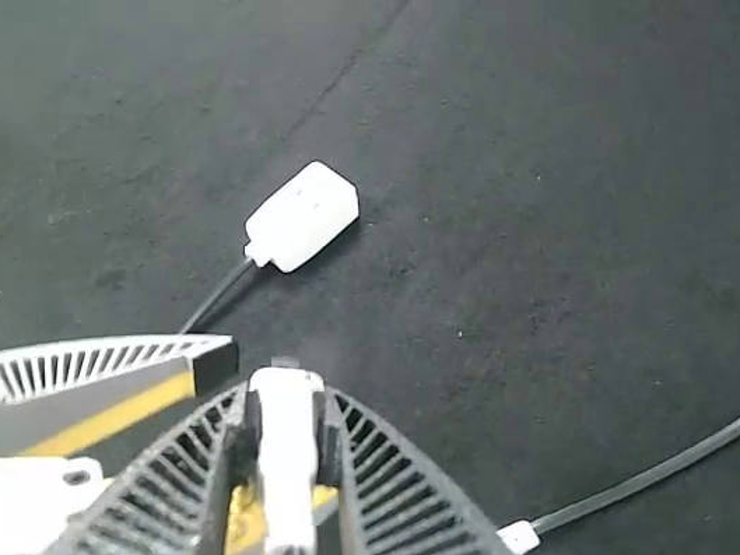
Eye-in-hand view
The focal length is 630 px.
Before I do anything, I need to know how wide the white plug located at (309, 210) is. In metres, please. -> Approx. 0.032 metres.
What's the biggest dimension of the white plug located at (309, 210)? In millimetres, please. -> Approx. 56 millimetres.
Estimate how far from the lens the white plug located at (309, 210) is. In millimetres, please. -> Approx. 286 millimetres.
